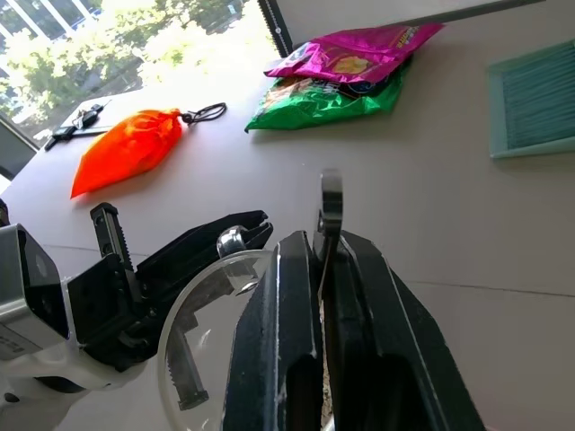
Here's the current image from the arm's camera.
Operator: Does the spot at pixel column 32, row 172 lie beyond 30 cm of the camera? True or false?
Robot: true
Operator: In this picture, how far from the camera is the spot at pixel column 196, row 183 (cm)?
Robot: about 47.0 cm
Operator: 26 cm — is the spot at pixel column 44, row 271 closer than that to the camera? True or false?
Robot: true
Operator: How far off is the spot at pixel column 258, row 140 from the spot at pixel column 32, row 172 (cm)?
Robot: about 55.7 cm
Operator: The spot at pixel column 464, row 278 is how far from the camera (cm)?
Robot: about 26.2 cm
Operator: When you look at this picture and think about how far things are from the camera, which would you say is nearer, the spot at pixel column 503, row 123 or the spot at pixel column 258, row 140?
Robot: the spot at pixel column 503, row 123
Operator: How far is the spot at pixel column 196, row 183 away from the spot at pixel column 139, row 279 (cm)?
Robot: about 30.1 cm
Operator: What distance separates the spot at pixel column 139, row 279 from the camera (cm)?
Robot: about 18.2 cm
